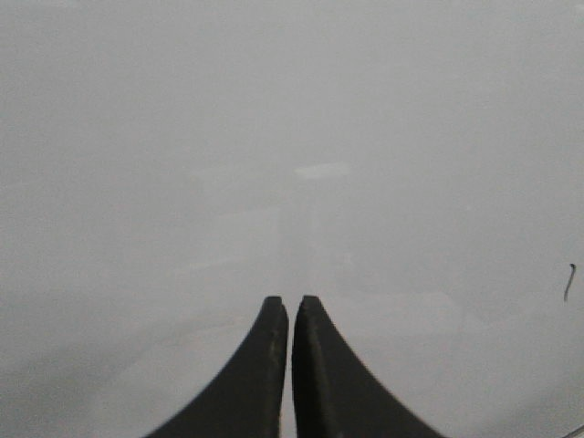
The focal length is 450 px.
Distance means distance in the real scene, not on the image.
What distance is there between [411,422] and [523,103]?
0.702 ft

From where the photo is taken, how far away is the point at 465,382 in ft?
0.911

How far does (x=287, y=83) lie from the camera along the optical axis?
0.178 m

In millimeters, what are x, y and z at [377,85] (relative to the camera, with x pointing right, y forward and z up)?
(37, 196, 50)

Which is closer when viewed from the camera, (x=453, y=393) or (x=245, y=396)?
(x=245, y=396)

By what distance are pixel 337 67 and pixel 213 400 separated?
0.485 ft

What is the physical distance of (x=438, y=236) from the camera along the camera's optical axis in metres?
0.232

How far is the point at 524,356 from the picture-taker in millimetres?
302

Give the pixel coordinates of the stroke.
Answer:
[573, 268]

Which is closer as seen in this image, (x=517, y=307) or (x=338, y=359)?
(x=338, y=359)

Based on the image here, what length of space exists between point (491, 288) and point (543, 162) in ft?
0.256

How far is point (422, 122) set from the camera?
0.688 ft

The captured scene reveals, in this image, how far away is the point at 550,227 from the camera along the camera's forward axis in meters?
0.277

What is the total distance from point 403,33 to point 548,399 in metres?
0.291

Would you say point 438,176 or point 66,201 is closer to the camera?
point 66,201

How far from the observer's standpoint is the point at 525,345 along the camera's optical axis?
0.299 meters

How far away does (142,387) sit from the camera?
179mm

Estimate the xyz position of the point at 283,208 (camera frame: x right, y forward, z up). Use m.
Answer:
(-0.004, 0.187, -0.003)
